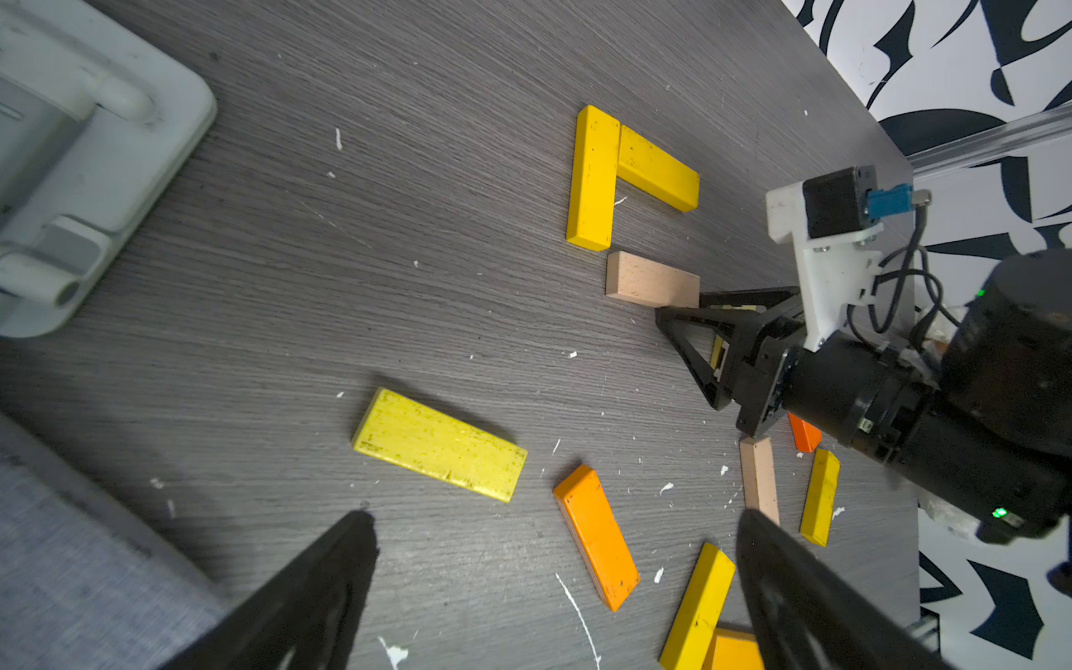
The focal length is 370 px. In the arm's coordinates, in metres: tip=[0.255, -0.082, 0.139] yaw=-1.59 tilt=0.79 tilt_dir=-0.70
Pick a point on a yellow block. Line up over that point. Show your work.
Yellow block: at (411, 436)
Spot straight below the gripper: (428, 454)
Gap right in the image ≈ -0.009 m
Gap up in the image ≈ 0.009 m
Image right, in the arm's axes = (cos(yaw), sin(yaw)) = (cos(-1.59), sin(-1.59)) = (-0.019, -1.000)
Image up, in the arm's axes = (-sin(yaw), cos(yaw)) = (1.000, -0.019)
Move = gap right × image right + gap up × image up = -0.009 × (-0.019, -1.000) + 0.009 × (1.000, -0.019) = (0.009, 0.009) m
Goal = tip + move = (0.255, -0.082) + (0.009, 0.009) = (0.264, -0.073) m
Length of the move = √(0.009² + 0.009²) = 0.013 m
Lined up to begin with (within 0.02 m)? 0.013 < 0.02, so yes
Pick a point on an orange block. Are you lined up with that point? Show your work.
Orange block: at (578, 494)
Spot straight below the gripper: (428, 454)
Gap right in the image ≈ 0.093 m
Gap up in the image ≈ -0.033 m
Image right, in the arm's axes = (cos(yaw), sin(yaw)) = (cos(-1.59), sin(-1.59)) = (-0.019, -1.000)
Image up, in the arm's axes = (-sin(yaw), cos(yaw)) = (1.000, -0.019)
Move = gap right × image right + gap up × image up = 0.093 × (-0.019, -1.000) + (-0.033) × (1.000, -0.019) = (-0.035, -0.092) m
Goal = tip + move = (0.255, -0.082) + (-0.035, -0.092) = (0.220, -0.174) m
Length of the move = √((-0.035)² + (-0.092)²) = 0.098 m
Lined up (within 0.02 m)? 0.098 ≥ 0.02, so no
